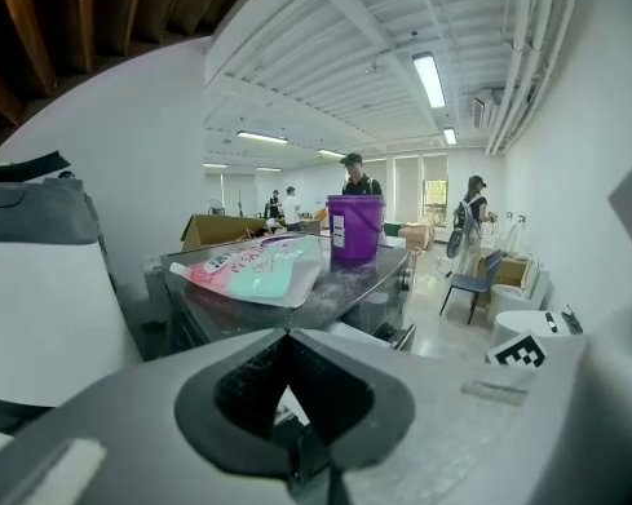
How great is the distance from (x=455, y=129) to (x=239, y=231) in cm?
405.0

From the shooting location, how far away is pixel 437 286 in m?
2.676

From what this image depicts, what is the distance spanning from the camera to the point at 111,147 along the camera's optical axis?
2.251ft

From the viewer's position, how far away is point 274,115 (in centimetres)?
276.2

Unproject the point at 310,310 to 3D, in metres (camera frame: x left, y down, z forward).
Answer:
(0.006, 0.082, 0.273)

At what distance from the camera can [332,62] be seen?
1567 millimetres

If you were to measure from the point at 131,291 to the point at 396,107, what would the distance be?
13.132 feet

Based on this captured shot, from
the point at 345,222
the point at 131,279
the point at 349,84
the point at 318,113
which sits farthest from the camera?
the point at 318,113

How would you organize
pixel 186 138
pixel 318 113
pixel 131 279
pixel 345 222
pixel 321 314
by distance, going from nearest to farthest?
pixel 321 314 → pixel 345 222 → pixel 131 279 → pixel 186 138 → pixel 318 113

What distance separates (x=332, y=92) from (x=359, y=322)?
9.915 ft

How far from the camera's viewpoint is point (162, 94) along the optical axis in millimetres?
823

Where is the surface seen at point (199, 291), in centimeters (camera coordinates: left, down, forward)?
(20.0, 7.2, 30.2)

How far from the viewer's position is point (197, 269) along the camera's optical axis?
0.312 meters

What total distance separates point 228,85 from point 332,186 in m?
3.111

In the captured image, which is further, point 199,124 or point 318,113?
point 318,113

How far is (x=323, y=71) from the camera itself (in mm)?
1731

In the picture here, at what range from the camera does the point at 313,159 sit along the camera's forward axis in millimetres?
4522

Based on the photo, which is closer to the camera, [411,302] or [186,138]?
[186,138]

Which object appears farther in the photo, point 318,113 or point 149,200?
point 318,113

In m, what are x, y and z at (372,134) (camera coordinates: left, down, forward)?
(-1.363, -2.619, 3.946)

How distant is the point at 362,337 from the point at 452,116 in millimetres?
4039

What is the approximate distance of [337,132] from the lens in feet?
12.105

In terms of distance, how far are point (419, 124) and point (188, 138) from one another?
13.170 feet
